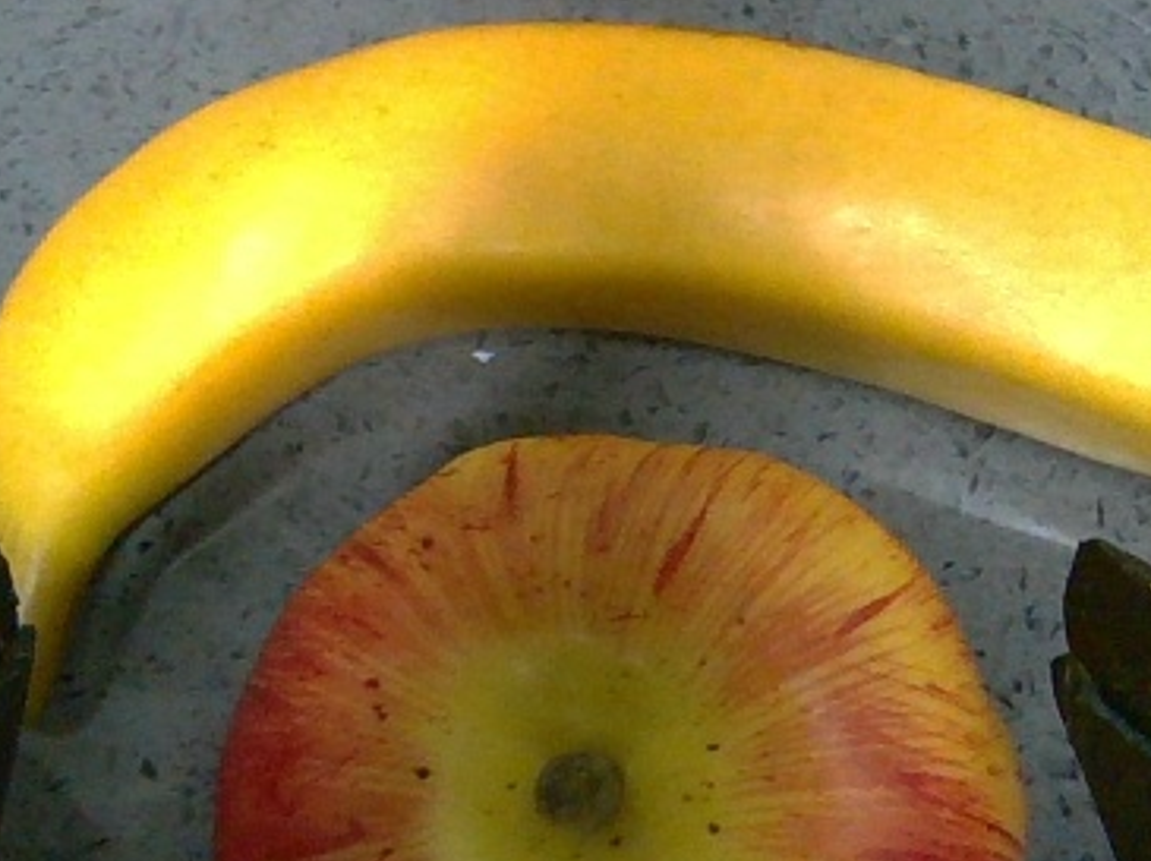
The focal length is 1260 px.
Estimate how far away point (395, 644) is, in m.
0.104
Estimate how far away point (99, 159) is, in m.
0.202
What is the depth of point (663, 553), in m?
0.102
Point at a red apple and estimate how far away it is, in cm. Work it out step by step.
Pixel: (619, 783)
Opposite edges: (231, 734), (1004, 734)
Span in the image = 1004 - 231 = 773 px
Real span ≈ 6.2 cm
Distance from the camera = focal length · real span / span in the image = 1260 · 6.2 / 773 = 10.1 cm
